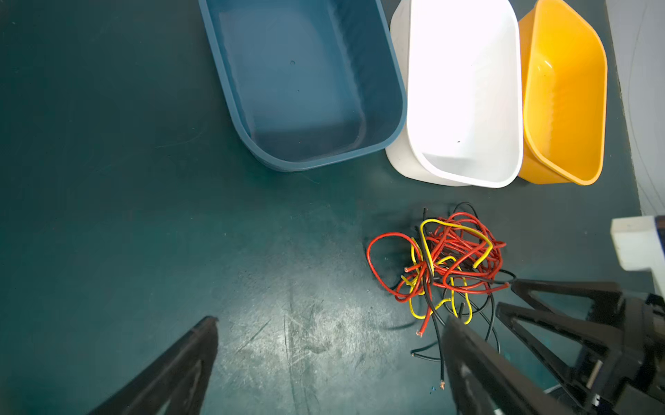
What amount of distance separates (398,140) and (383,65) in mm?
73

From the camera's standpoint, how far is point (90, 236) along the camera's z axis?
19.4 cm

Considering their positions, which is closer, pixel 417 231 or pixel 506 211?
pixel 417 231

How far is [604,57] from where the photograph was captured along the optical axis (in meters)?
0.357

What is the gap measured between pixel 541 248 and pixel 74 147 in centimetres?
58.7

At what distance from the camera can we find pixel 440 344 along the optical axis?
288 millimetres

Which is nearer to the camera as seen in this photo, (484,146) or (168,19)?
(168,19)

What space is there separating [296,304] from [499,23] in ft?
1.371

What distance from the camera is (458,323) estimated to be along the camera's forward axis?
0.086 meters

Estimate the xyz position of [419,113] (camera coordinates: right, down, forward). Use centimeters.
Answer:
(12.3, -10.7, 31.2)

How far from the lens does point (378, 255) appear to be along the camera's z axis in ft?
0.908

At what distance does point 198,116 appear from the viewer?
0.229m

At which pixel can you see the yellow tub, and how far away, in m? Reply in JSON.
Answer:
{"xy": [561, 90], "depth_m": 0.398}

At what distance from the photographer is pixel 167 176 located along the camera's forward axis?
21.6cm

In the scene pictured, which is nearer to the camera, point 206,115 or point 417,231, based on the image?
point 206,115

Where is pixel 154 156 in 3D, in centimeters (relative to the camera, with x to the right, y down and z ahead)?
(-15.9, -3.7, 21.4)

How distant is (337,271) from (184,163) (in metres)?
0.185

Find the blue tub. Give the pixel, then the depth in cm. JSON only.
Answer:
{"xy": [298, 90], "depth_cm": 26.1}

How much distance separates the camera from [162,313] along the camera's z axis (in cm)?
20.5
